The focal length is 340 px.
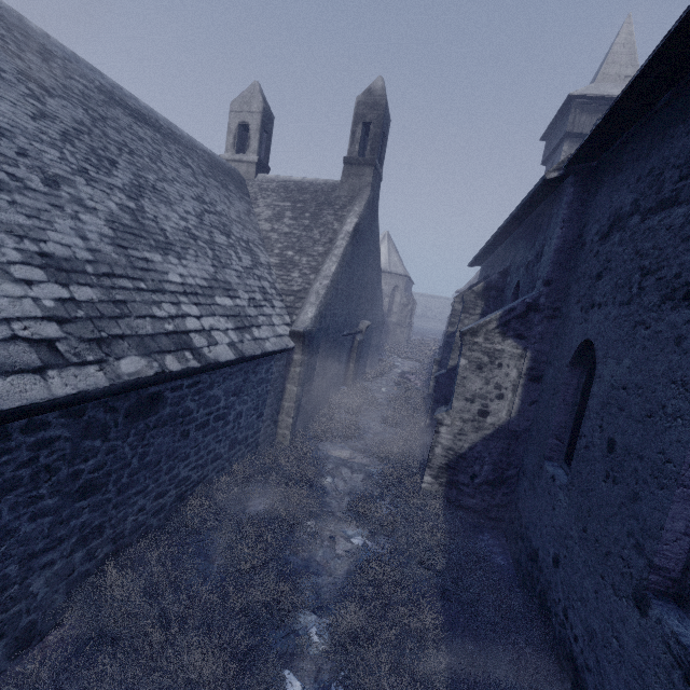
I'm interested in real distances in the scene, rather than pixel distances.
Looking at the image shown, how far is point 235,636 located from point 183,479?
256cm

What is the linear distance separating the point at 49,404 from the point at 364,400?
11697mm

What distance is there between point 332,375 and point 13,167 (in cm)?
982

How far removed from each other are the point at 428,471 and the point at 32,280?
7311 mm

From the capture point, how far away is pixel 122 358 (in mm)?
4145

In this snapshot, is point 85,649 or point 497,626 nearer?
point 85,649

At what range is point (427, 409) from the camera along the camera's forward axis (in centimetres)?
1425

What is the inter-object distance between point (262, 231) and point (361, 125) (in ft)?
19.7

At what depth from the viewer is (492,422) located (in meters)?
7.08

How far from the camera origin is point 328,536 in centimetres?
613

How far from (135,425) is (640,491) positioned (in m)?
5.71

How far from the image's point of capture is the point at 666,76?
392 cm

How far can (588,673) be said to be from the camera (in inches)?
140

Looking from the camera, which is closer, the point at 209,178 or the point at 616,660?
the point at 616,660

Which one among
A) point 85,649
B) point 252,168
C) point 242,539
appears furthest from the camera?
point 252,168

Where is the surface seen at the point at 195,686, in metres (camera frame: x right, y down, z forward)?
(-1.44, 3.28, 3.32)

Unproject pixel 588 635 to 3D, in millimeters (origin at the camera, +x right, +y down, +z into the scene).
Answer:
(2601, 3109, 3691)

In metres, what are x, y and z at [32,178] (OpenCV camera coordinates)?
(-4.30, -2.30, 4.76)

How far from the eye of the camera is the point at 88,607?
398cm

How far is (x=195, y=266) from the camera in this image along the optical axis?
23.0 feet

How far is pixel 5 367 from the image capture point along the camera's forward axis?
3.07 meters

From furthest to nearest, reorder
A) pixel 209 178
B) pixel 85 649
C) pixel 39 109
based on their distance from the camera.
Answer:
pixel 209 178 > pixel 39 109 > pixel 85 649

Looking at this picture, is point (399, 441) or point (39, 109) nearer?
point (39, 109)
